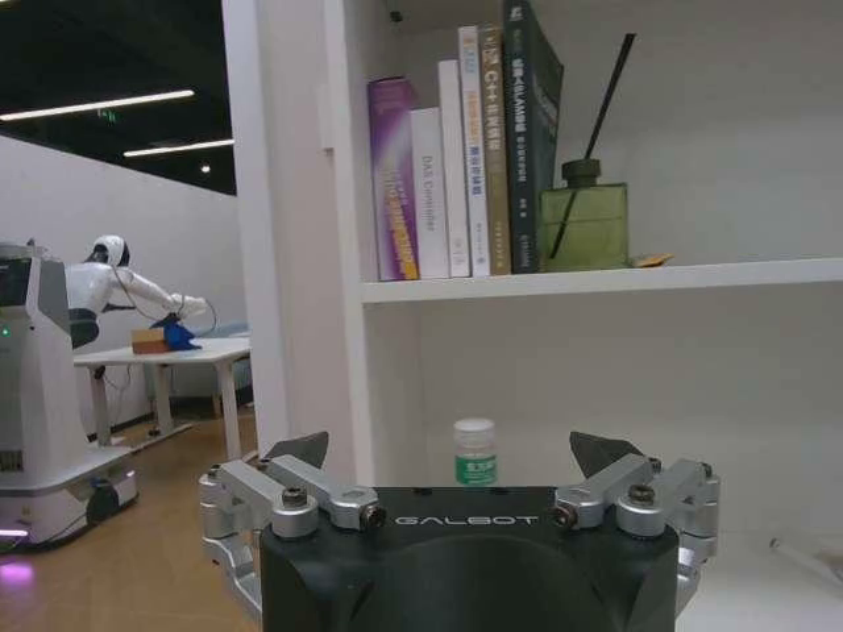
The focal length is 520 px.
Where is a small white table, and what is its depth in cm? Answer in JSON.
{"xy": [198, 353], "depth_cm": 308.5}
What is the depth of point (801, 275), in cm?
40.9
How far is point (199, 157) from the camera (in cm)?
644.2
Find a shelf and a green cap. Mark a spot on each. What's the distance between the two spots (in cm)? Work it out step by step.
Shelf: pixel (685, 277), depth ≈ 42.7 cm
Green cap: pixel (581, 173), depth ≈ 54.5 cm
Offset in the image plane ≈ 13.0 cm
Depth offset = 54.5 - 42.7 = 11.8 cm
Total distance = √(offset in the image plane² + depth offset²) = √(13.0² + 11.8²) = 17.6 cm
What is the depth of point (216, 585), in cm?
188.2
